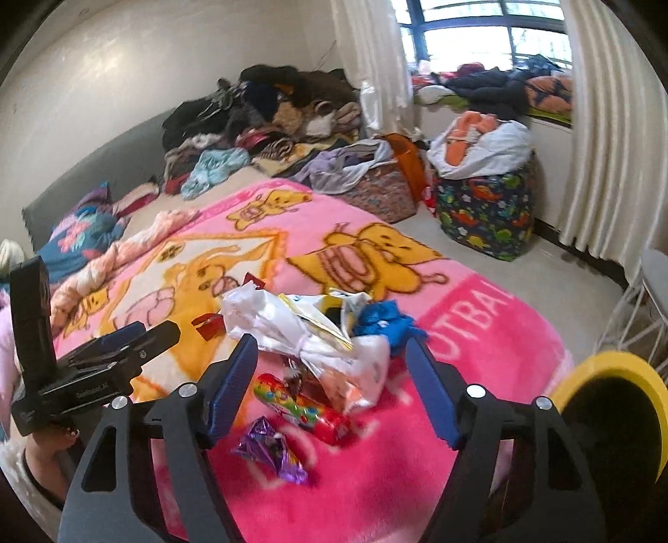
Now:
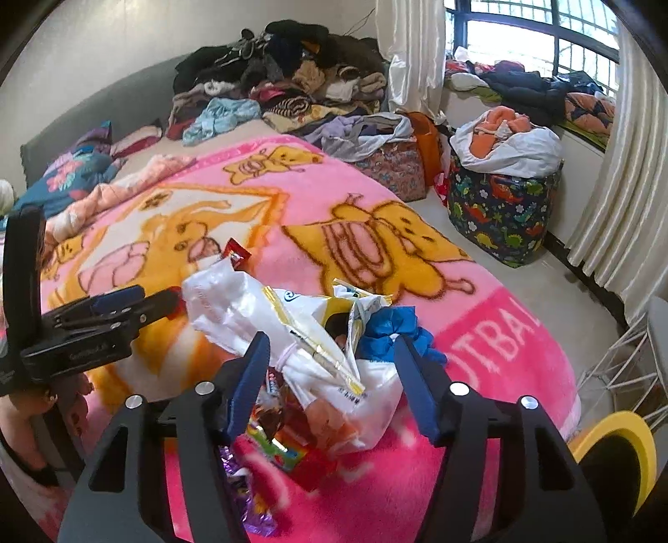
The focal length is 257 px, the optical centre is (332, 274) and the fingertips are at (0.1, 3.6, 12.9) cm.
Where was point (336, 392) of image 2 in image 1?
[339, 361]
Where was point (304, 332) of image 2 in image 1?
[309, 318]
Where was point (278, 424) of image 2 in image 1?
[297, 390]
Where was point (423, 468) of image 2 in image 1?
[422, 420]
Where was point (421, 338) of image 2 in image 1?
[401, 319]
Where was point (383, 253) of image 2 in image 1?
[368, 265]
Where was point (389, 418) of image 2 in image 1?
[381, 376]
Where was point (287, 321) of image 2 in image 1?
[298, 313]
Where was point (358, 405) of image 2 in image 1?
[354, 366]
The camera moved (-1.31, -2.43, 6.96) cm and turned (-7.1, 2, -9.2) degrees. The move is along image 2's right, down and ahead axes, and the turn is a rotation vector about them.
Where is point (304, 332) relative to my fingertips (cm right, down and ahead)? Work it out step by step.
In image 1: (309, 318)
Lens distortion: small
With the camera's turn undone = (309, 318) rotated by (7.1, -2, 9.2) degrees = (296, 281)
Shift in y = 281 - 332 = -51 px
Pixels from centre = 281 - 274 = 7 px
Depth = (focal length * move down - pixels from centre * move ahead) / shift = (257 * (-2.43) - 7 * 6.96) / (-51) = (-624.51 - 48.72) / (-51) = -673.23 / (-51) = 13.2 cm
Right of the camera = (x - centre x) * depth / focal length = (304 - 332) * 13.2 / 257 = -1.4 cm
Down from the camera = (y - centre y) * depth / focal length = (332 - 274) * 13.2 / 257 = 3.0 cm
Offset = (right, down, depth) - fingertips = (-1.4, 3.0, 13.2) - (0.1, 3.6, 12.9) = (-1.5, -0.6, 0.3) cm
Is that point where the fingertips would close? yes
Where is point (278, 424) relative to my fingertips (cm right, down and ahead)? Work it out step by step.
In image 1: (297, 390)
Lens distortion: too large to triangulate
Estimated depth ~ 12.4 cm
Right of the camera ~ -3.0 cm
Down from the camera ~ 8.4 cm
Offset = (right, down, depth) - fingertips = (-3.0, 8.4, 12.4) - (0.1, 3.6, 12.9) = (-3.1, 4.8, -0.5) cm
Is that point where the fingertips would close? no
